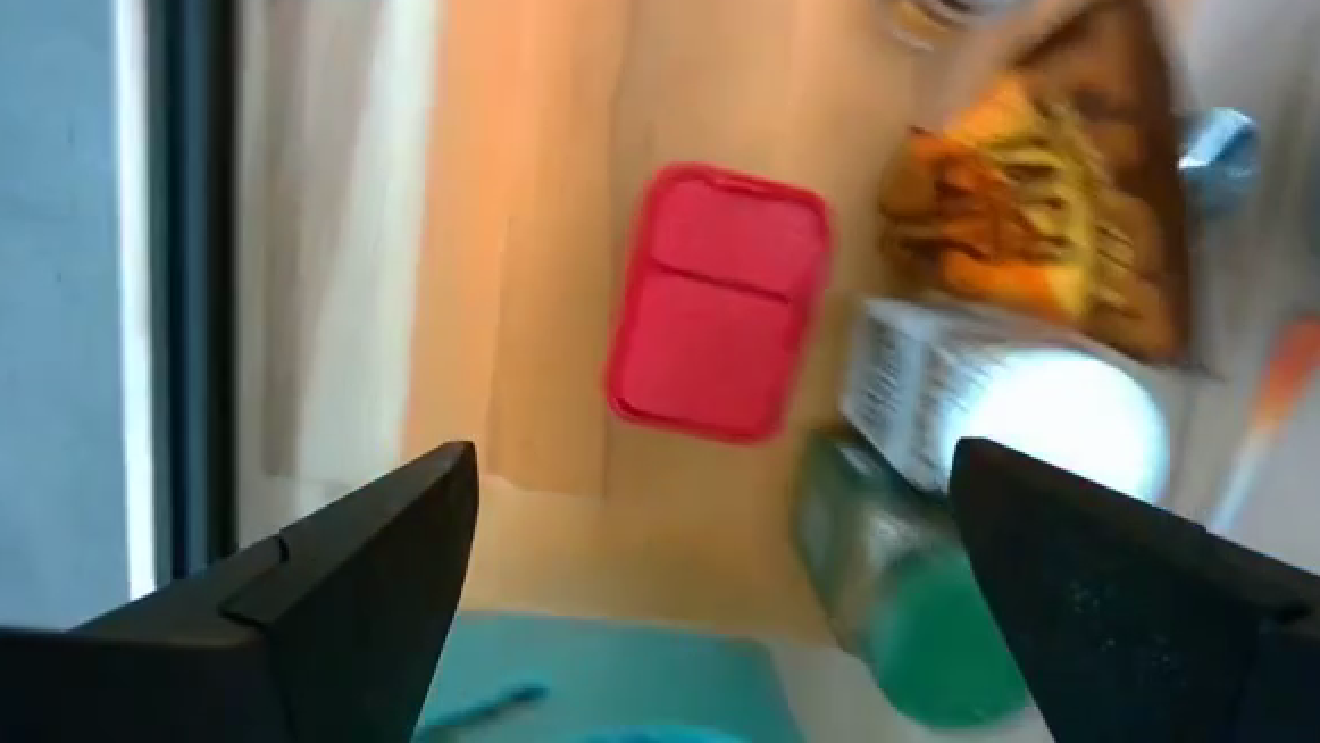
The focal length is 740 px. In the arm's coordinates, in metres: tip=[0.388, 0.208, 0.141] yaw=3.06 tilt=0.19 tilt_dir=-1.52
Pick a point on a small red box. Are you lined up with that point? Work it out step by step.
Small red box: pixel (716, 298)
Where the gripper would land: (700, 372)
Error right in the image ~ 0.004 m
Error up in the image ~ 0.017 m
Image right, in the arm's axes = (cos(yaw), sin(yaw)) = (cos(3.06), sin(3.06)) = (-0.997, 0.082)
Image up, in the arm's axes = (-sin(yaw), cos(yaw)) = (-0.082, -0.997)
Move = error right * image right + error up * image up = 0.004 * (-0.997, 0.082) + 0.017 * (-0.082, -0.997) = (-0.005, -0.017) m
New position = tip + move = (0.388, 0.208) + (-0.005, -0.017) = (0.383, 0.191) m
Length of the move = sqrt((-0.005)**2 + (-0.017)**2) = 0.018 m
Lined up (within 0.02 m)? 0.018 < 0.02, so yes
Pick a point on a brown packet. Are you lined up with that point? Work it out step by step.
Brown packet: pixel (1055, 196)
Where the gripper would land: (700, 372)
Error right in the image ~ 0.090 m
Error up in the image ~ 0.041 m
Image right, in the arm's axes = (cos(yaw), sin(yaw)) = (cos(3.06), sin(3.06)) = (-0.997, 0.082)
Image up, in the arm's axes = (-sin(yaw), cos(yaw)) = (-0.082, -0.997)
Move = error right * image right + error up * image up = 0.090 * (-0.997, 0.082) + 0.041 * (-0.082, -0.997) = (-0.093, -0.033) m
New position = tip + move = (0.388, 0.208) + (-0.093, -0.033) = (0.295, 0.175) m
Length of the move = sqrt((-0.093)**2 + (-0.033)**2) = 0.099 m
Lined up (within 0.02 m)? 0.099 >= 0.02, so no
